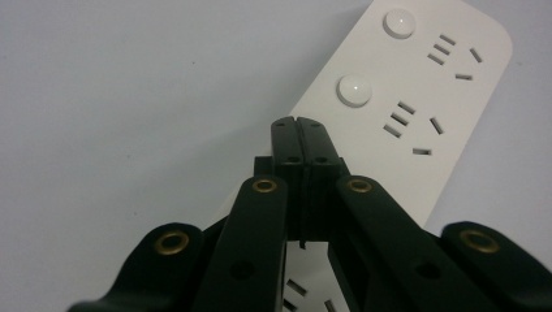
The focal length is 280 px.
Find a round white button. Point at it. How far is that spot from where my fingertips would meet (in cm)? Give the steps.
Where the fingertips would meet: pixel (288, 143), depth ≈ 10.8 cm
Round white button: pixel (353, 86), depth ≈ 12.0 cm
Forward = object depth - fingertip depth = 12.0 - 10.8 = 1.2 cm
Right of the fingertips ≈ 2.8 cm
Down from the fingertips ≈ -2.5 cm
Distance = √(forward² + right² + down²) = √(1.2² + 2.8² + (-2.5)²) = 3.9 cm
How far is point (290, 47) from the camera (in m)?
0.160
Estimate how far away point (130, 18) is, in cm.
16.1
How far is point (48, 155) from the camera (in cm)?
13.7
